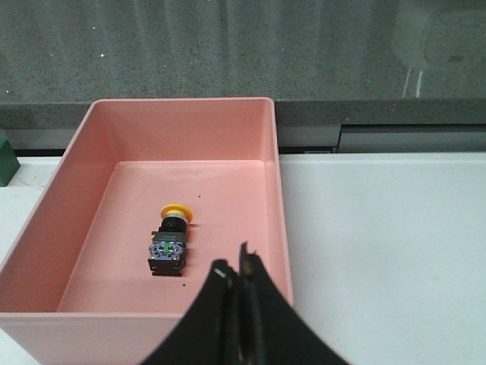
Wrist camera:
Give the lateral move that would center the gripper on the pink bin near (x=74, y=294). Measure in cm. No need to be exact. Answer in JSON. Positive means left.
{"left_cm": 17}
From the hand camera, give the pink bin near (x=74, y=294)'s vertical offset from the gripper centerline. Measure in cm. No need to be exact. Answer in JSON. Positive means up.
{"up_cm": -19}
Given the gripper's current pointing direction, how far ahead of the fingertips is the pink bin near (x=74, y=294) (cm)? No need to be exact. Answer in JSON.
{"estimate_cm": 26}
